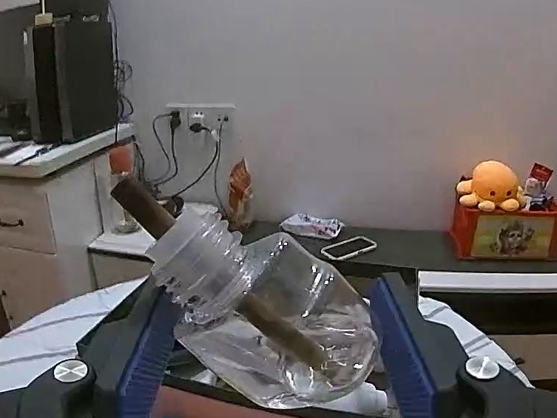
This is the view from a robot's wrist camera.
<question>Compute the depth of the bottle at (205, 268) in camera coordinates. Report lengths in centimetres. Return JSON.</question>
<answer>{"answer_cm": 10.5}</answer>
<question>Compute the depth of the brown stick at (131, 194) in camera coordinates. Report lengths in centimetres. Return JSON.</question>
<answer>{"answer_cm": 11.2}</answer>
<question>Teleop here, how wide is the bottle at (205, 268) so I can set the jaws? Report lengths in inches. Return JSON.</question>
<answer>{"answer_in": 1.5}</answer>
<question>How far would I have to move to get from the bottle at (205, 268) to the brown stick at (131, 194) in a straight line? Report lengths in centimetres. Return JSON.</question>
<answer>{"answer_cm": 2.7}</answer>
